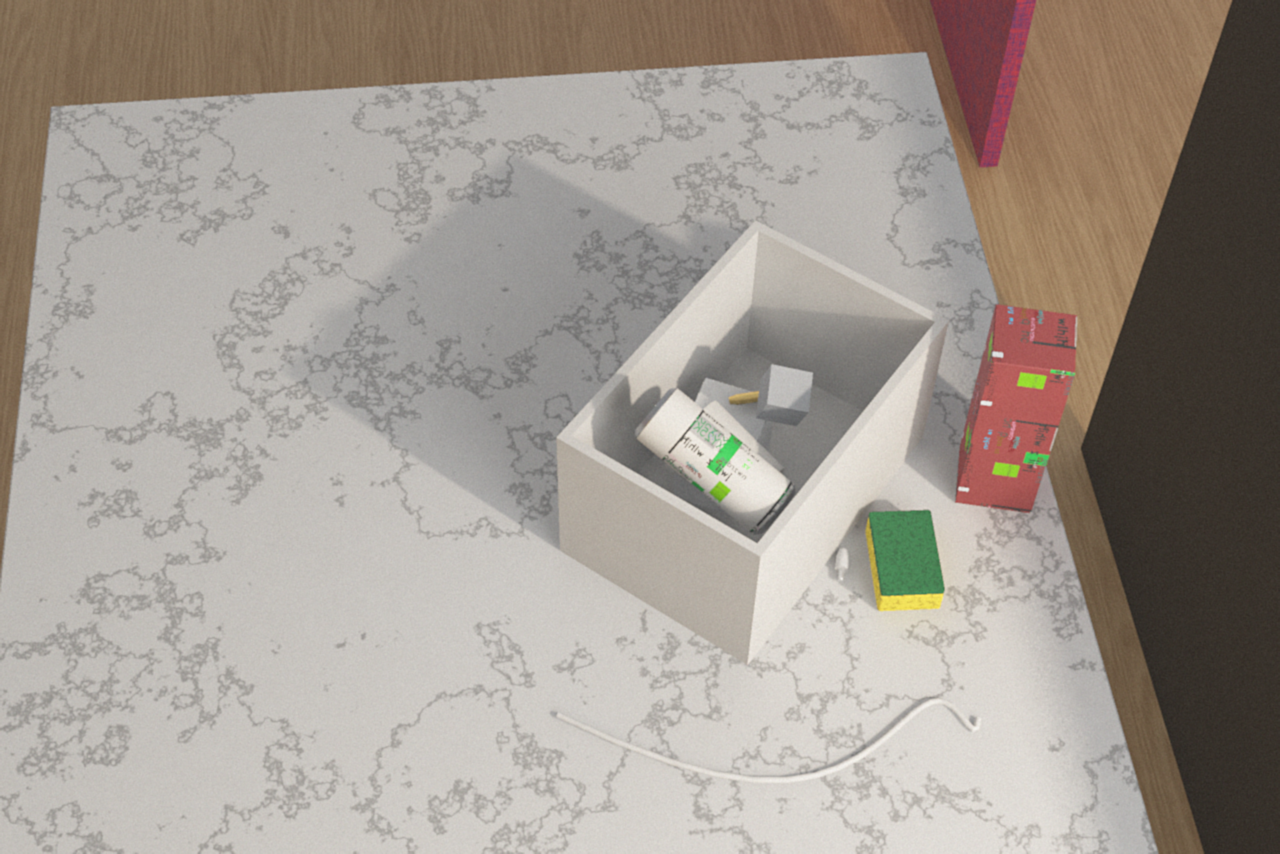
Camera distance of the plug at x=842, y=563, in feet? No need to be exact.
Answer: approximately 6 feet
Find the real distance, not the image one, between the box at x=1016, y=407 and pixel x=646, y=371. Answer in feet. No need to be exact.
Answer: approximately 1 foot
depth of the sponge at x=904, y=560
Answer in feet. No need to be exact.
Answer: approximately 5 feet
So how far is pixel x=617, y=577 from pixel x=786, y=313, in feet? No need to be exact.
Answer: approximately 1 foot
What's the depth to the box at x=1016, y=407, in feet? No need to be exact.
Answer: approximately 5 feet
